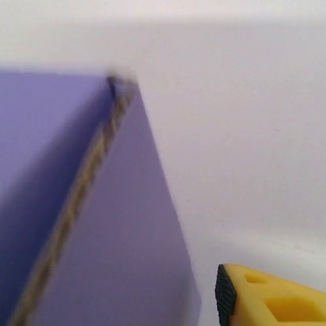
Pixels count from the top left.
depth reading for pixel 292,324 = 6.1 cm
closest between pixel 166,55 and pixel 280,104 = Pixel 280,104
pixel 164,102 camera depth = 24.3 cm
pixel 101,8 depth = 29.7 cm
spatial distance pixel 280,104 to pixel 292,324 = 17.9 cm
